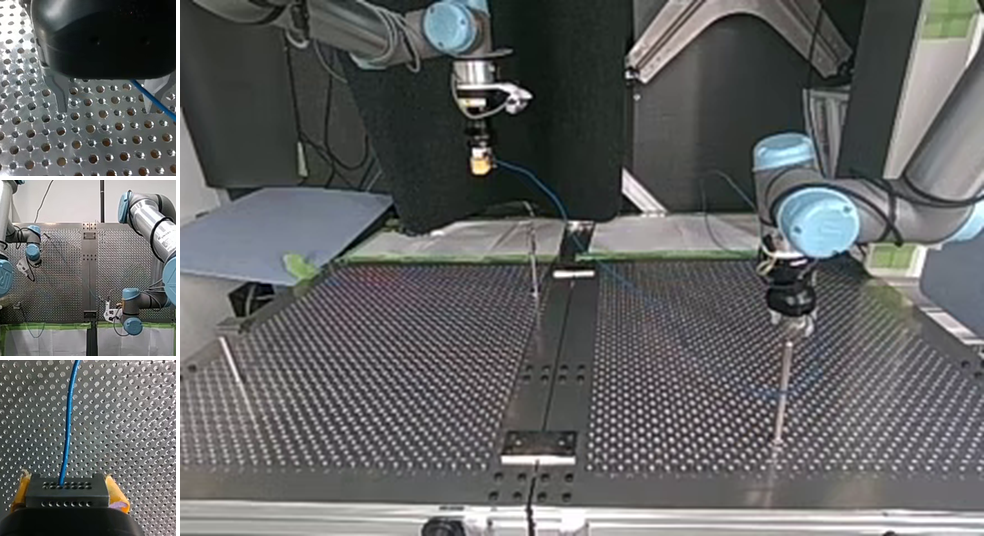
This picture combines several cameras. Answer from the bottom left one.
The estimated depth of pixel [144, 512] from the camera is 525 mm.
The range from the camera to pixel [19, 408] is 406 mm.
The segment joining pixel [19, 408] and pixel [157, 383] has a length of 252 mm.
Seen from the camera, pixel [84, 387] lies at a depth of 401 mm.
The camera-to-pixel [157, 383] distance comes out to 410 mm.
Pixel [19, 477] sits 465 mm from the camera.
